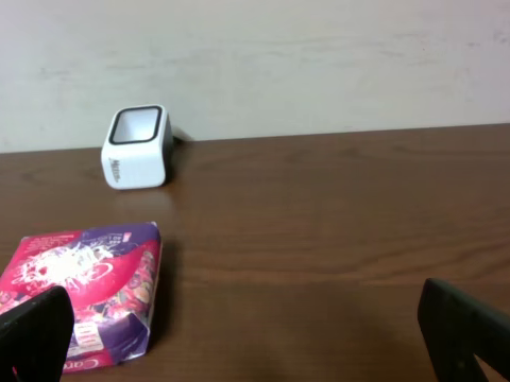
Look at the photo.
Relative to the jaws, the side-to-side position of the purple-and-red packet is 4 inches to the left.
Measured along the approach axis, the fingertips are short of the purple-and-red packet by 6 inches.
